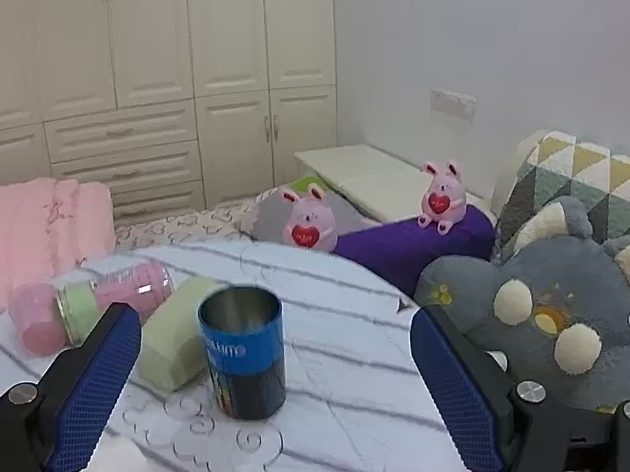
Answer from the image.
To grasp the black-and-blue cooling-towel can at <248, 352>, what opening width is needed, in metres? A gripper closing on the black-and-blue cooling-towel can at <248, 352> needs an opening of about 0.060 m.
closest to cam between the grey plush bear at <566, 306> and the black-and-blue cooling-towel can at <248, 352>? Checking the grey plush bear at <566, 306> against the black-and-blue cooling-towel can at <248, 352>, the one with less depth is the black-and-blue cooling-towel can.
